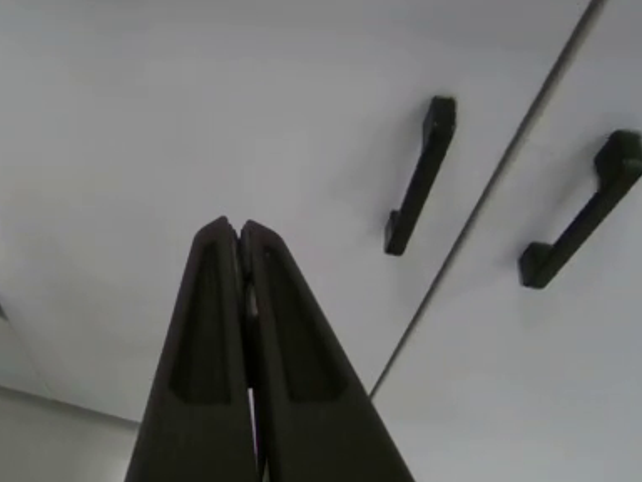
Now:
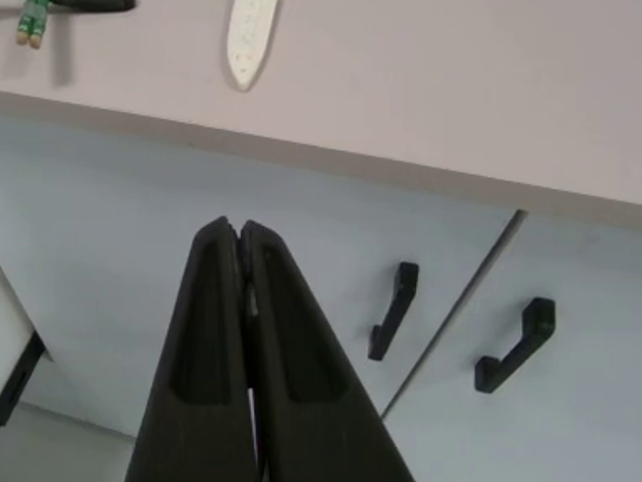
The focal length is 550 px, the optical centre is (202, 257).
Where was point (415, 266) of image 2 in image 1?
[451, 103]
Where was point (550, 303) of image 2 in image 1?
[636, 137]
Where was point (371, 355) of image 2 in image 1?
[389, 249]
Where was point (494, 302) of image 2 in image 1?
[554, 148]
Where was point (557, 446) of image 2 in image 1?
[610, 372]
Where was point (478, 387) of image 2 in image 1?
[526, 282]
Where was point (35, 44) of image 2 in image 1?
out of view
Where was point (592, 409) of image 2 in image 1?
out of view
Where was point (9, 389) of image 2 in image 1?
out of view
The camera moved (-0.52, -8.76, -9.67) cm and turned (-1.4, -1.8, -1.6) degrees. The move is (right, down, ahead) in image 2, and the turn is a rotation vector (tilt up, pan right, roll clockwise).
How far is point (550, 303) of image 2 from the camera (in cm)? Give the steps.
Match in image 1: (636, 137)
Lens distortion: small
Corrected for the turn = (636, 137) rotated by (1.4, 1.8, 1.6) degrees = (671, 132)
Shift in y = 132 − 303 = -171 px
Pixels from centre = 132 − 257 = -125 px
Depth = (focal length × move down − pixels from centre × move ahead) ÷ shift = (550 × (-8.76) − (-125) × (-9.67)) ÷ (-171) = (-4818 − 1208.75) ÷ (-171) = -6026.75 ÷ (-171) = 35.2 cm
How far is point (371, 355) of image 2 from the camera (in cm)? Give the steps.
Match in image 1: (389, 249)
Lens distortion: small
Corrected for the turn = (389, 249) rotated by (1.4, 1.8, 1.6) degrees = (409, 241)
Shift in y = 241 − 355 = -114 px
Pixels from centre = 241 − 257 = -16 px
Depth = (focal length × move down − pixels from centre × move ahead) ÷ shift = (550 × (-8.76) − (-16) × (-9.67)) ÷ (-114) = (-4818 − 154.72) ÷ (-114) = -4972.72 ÷ (-114) = 43.6 cm
